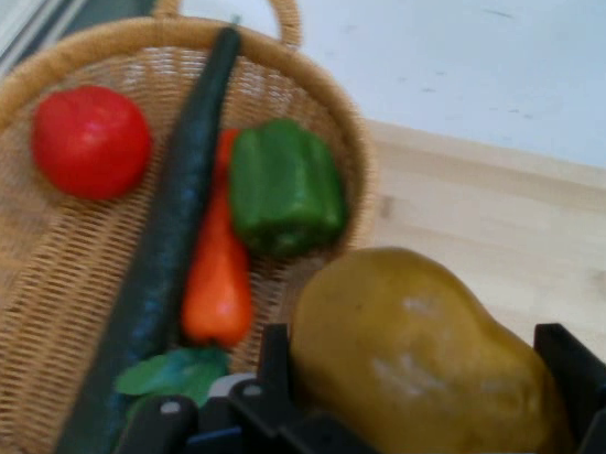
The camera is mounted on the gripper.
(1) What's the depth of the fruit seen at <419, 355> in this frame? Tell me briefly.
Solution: Roughly 15.2 cm from the viewpoint.
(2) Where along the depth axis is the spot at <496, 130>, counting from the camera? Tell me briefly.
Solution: Approximately 53.2 cm.
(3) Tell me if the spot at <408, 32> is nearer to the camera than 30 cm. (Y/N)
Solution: N
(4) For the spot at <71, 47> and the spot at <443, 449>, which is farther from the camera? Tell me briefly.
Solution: The spot at <71, 47> is further.
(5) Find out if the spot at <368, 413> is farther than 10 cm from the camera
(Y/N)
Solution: Y
